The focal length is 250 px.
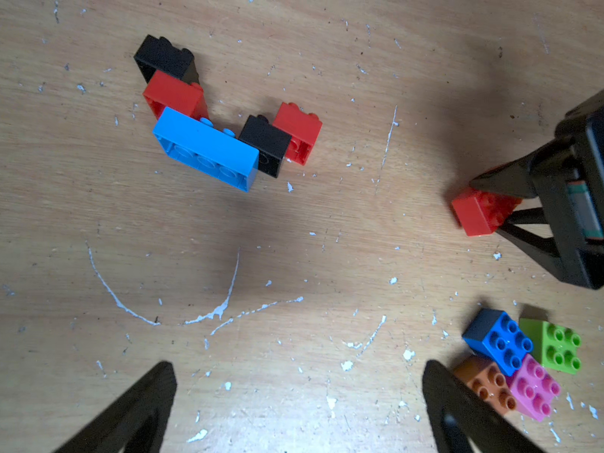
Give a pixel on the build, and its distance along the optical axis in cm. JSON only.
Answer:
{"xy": [224, 149], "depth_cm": 16.0}

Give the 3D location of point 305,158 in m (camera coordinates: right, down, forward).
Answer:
(0.003, -0.048, 0.191)

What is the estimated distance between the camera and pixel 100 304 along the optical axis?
15.7cm

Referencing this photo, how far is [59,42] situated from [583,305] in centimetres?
48.2

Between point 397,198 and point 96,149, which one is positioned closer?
point 96,149

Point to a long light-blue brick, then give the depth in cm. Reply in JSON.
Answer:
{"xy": [202, 151], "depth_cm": 15.7}

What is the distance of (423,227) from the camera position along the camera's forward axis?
0.220m

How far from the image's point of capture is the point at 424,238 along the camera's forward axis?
8.58 inches

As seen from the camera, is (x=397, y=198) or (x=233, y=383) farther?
(x=397, y=198)

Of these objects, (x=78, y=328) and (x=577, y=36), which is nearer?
(x=78, y=328)

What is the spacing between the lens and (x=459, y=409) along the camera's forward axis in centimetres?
7.4

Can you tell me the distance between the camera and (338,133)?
0.713ft

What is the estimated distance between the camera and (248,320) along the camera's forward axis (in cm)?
17.6

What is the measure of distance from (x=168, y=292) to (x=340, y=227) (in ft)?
0.433

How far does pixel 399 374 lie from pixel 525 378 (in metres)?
0.093

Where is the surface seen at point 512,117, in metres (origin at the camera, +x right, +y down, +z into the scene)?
(0.211, -0.102, 0.265)

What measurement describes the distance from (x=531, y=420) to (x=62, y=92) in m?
0.429

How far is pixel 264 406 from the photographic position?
0.169 m

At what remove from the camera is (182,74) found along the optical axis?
0.164m

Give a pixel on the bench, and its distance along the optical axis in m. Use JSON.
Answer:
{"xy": [39, 235], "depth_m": 0.156}
